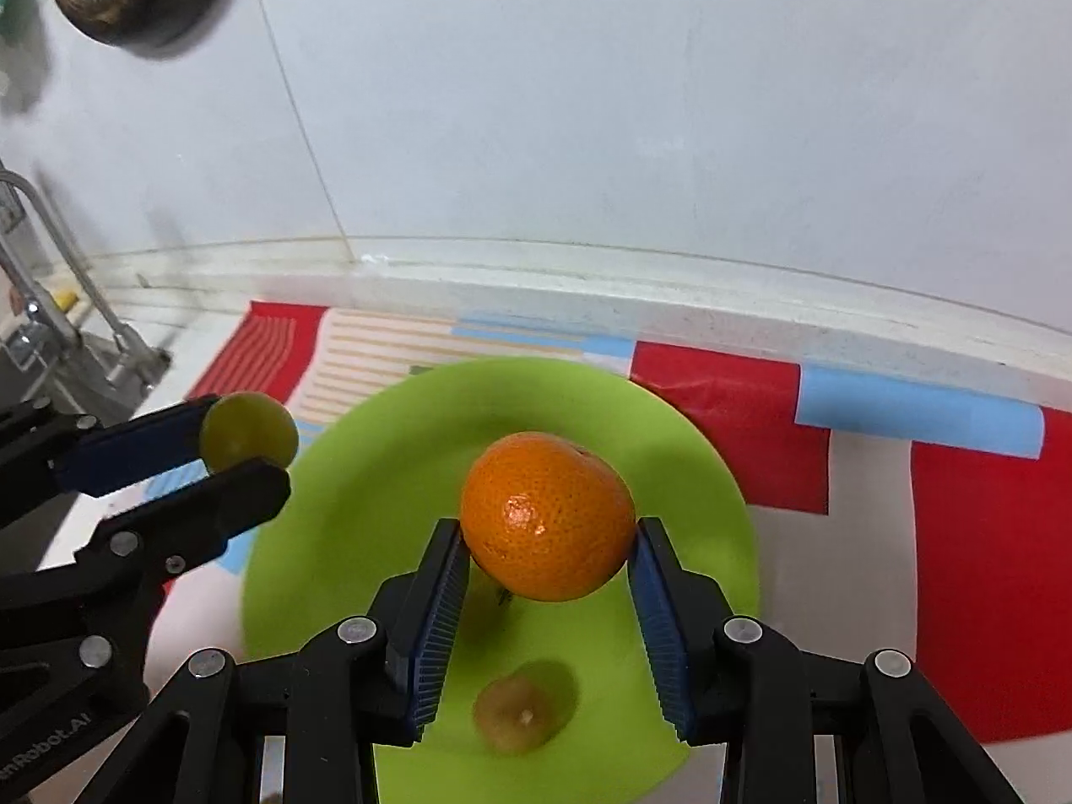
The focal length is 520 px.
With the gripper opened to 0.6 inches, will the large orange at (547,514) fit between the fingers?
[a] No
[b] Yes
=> a
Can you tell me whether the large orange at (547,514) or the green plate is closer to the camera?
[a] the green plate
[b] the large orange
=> b
